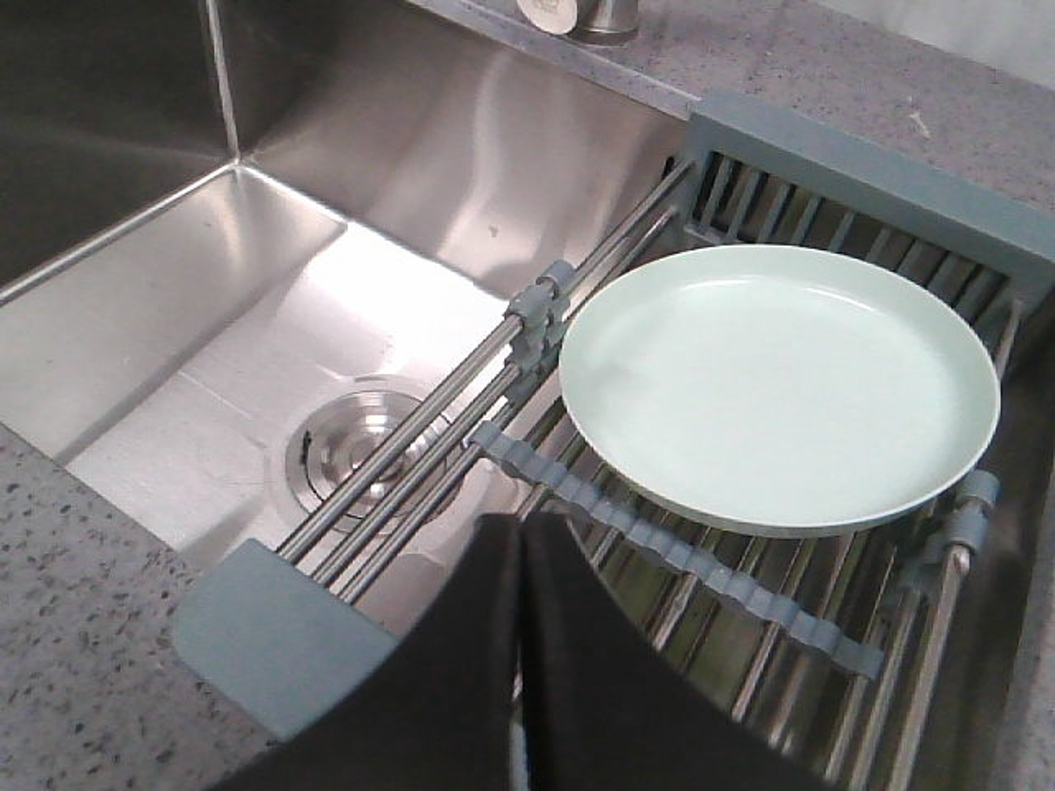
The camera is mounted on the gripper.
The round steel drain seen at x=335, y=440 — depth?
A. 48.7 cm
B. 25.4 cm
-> A.
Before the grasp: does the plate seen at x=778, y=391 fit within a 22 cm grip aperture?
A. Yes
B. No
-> A.
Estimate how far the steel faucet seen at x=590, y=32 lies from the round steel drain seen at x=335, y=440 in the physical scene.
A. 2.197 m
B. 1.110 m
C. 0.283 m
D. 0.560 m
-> C.
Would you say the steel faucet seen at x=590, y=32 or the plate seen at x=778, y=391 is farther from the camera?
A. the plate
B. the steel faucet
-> B.
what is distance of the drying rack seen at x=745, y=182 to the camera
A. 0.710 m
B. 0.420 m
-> B.
